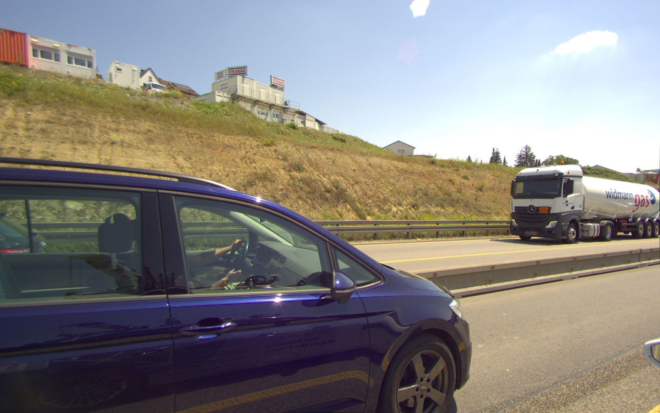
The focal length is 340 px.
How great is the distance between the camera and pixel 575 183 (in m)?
16.6

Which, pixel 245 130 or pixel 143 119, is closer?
pixel 143 119

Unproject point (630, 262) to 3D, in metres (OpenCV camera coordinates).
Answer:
(8.31, 1.43, 9.43)

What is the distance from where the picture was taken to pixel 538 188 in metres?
16.7

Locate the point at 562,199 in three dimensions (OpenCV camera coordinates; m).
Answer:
(10.89, -0.45, 16.02)

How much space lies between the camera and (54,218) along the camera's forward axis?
1.46 metres

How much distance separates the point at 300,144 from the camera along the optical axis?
2577 cm

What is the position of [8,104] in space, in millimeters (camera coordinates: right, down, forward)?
(-16957, -5262, 17679)

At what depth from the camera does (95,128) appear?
61.3ft

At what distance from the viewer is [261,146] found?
23329 millimetres

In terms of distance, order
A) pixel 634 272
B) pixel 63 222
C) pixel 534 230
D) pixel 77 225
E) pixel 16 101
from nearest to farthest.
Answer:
pixel 77 225 < pixel 63 222 < pixel 634 272 < pixel 534 230 < pixel 16 101

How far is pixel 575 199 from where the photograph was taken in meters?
16.6

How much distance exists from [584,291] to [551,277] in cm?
122

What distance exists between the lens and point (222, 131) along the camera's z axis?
76.3 feet

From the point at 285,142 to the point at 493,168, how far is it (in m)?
23.6

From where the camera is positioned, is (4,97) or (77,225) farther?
(4,97)

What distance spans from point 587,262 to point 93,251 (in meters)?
10.0

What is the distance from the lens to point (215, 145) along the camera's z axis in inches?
837

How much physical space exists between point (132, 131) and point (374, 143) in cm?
4526

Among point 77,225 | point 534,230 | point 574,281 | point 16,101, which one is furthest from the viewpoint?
point 16,101

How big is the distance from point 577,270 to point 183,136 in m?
20.7

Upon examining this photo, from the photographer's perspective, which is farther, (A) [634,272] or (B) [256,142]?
(B) [256,142]

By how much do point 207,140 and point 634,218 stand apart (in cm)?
2662
